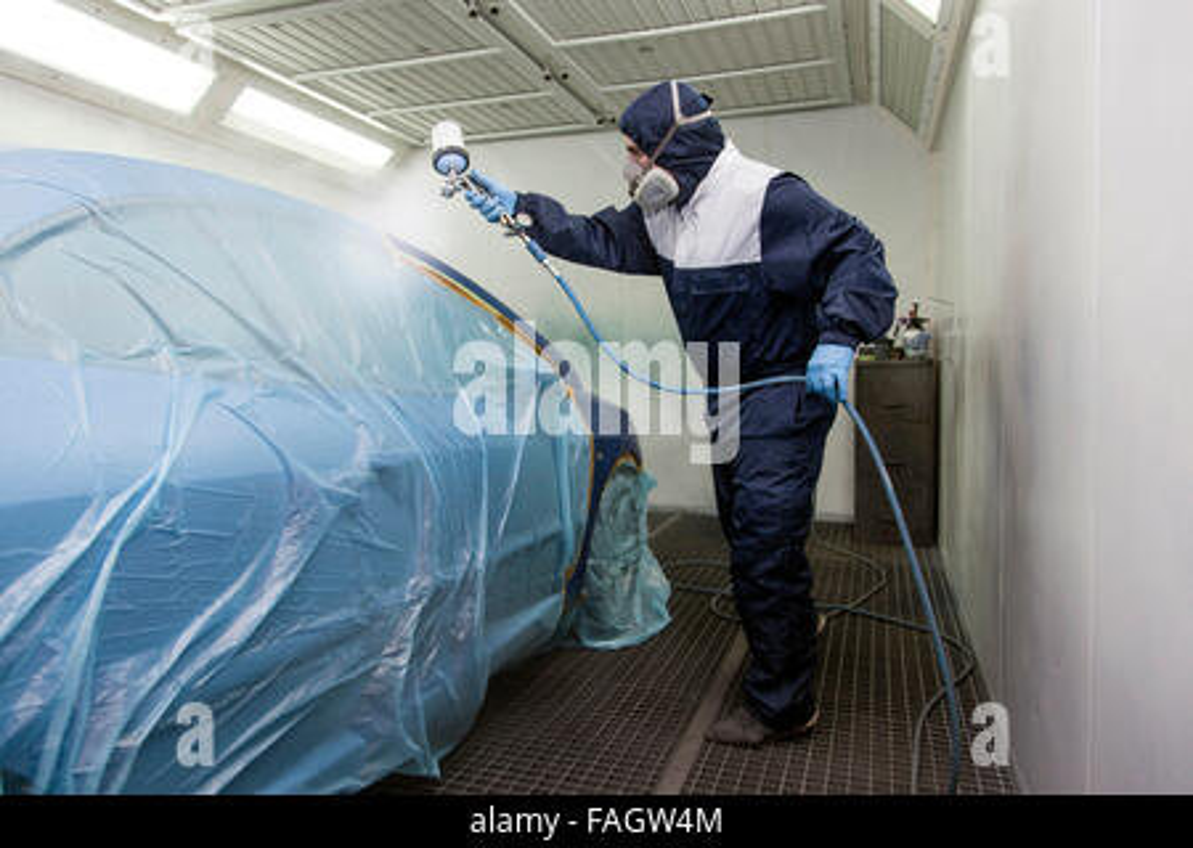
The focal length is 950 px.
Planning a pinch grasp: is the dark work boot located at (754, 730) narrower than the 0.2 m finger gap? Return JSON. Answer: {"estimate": true}
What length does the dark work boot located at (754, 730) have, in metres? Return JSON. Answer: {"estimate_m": 0.29}
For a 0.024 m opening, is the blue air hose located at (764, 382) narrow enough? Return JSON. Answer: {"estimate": true}
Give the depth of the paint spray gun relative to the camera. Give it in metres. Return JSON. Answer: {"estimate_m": 2.65}
